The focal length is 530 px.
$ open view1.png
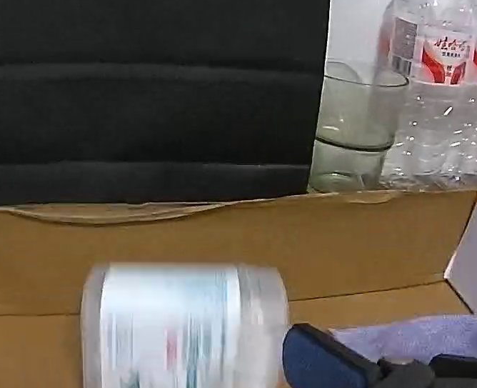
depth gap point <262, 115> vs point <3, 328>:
65 mm.
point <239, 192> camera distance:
346 mm.
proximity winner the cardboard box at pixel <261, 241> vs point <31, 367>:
Point <31, 367>.
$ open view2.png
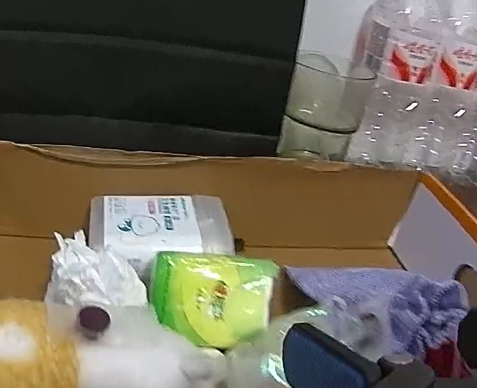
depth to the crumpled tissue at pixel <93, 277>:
236 mm.
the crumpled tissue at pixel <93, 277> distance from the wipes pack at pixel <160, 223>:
80 mm.
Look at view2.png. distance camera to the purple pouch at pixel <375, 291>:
275 mm.
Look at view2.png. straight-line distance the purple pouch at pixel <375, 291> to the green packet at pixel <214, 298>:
86 mm.
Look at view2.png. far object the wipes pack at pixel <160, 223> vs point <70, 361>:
The wipes pack at pixel <160, 223>.
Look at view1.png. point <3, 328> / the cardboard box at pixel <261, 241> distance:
149 mm.
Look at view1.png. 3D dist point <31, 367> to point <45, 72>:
167 mm.
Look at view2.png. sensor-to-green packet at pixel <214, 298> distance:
278 mm.
